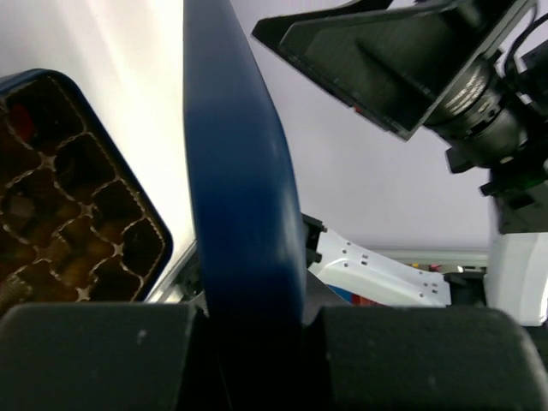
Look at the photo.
1. Give the depth of point (382,206) relative to the camera. Answer in millimetres.
About 737 mm
2. Find out if point (329,232) is farther than 810 mm from the camera
Return a boolean.
False
3. distance from camera to point (146,64) in millimetres?
About 375 mm
